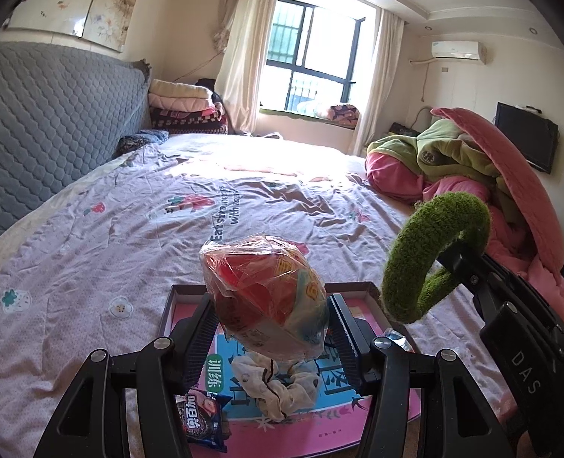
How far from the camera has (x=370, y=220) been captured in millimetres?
617

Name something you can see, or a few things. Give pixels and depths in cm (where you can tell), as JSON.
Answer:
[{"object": "cream fabric scrunchie", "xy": [275, 389]}, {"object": "shallow pink-and-blue box lid", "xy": [358, 287], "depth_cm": 34.6}, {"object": "dark biscuit packet", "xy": [202, 423], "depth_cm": 13.7}]

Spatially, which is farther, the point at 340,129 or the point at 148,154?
the point at 340,129

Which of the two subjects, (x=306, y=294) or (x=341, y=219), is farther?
(x=341, y=219)

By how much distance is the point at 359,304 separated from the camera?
0.337 metres

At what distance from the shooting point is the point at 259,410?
7.01 inches

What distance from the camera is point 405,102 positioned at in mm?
2691

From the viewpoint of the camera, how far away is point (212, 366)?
0.217 metres

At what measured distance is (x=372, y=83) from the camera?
7.843ft

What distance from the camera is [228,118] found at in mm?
2240

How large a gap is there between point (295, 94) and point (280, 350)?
3678 millimetres

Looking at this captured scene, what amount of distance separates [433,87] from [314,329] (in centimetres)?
362.3

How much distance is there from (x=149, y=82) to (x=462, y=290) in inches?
79.75

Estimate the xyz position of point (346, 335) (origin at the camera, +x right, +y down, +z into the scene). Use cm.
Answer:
(2.6, 4.2, 8.3)

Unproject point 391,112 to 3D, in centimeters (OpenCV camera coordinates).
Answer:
(155.0, -165.6, 272.7)

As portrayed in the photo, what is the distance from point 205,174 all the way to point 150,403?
2.427 ft

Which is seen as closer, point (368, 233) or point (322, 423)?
point (322, 423)

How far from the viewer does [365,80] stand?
253.3 centimetres
